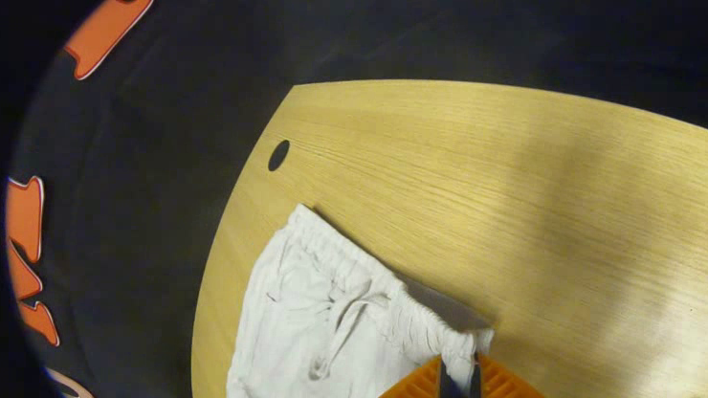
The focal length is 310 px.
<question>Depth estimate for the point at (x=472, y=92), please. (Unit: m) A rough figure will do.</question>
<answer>~0.26 m</answer>
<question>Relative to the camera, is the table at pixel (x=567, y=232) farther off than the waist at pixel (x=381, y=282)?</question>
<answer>nope</answer>
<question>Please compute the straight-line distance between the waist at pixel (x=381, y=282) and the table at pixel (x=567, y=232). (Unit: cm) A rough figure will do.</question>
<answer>~14 cm</answer>
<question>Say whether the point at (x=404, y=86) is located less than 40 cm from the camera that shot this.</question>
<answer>yep</answer>
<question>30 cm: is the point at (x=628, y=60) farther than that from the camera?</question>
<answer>yep</answer>
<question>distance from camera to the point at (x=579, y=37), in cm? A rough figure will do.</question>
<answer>~43 cm</answer>
